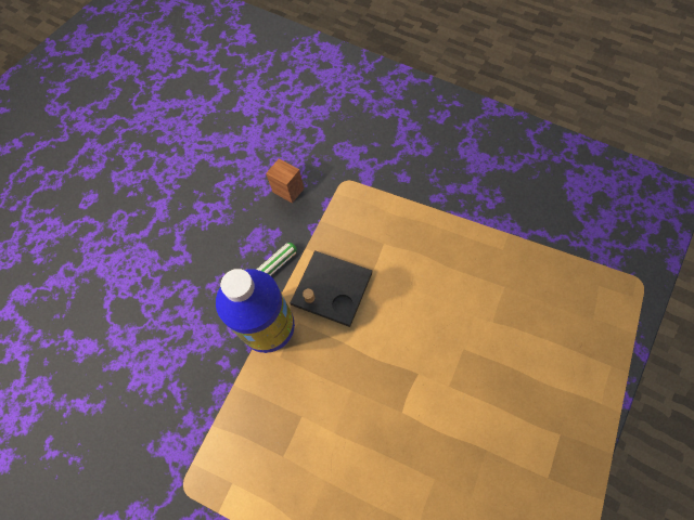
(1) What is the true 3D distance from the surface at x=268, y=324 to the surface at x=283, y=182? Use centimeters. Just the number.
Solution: 21.7
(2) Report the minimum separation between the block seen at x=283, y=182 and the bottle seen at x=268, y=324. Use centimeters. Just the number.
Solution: 14.9
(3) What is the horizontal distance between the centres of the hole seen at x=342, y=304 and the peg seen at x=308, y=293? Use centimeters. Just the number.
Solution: 4.3
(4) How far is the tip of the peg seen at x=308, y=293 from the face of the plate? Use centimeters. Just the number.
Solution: 1.5
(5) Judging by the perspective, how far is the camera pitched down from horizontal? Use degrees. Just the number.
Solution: 65
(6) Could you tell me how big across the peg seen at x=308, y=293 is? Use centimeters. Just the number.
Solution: 1.3
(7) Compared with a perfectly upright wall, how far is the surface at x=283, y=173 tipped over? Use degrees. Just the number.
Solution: 90
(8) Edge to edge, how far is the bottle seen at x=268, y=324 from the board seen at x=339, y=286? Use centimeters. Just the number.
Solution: 0.5
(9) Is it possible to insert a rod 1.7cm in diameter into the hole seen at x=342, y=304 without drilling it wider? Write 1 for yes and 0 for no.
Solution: 1
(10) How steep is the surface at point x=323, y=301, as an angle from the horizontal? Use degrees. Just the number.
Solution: 0
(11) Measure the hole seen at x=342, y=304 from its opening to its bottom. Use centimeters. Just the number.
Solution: 0.7
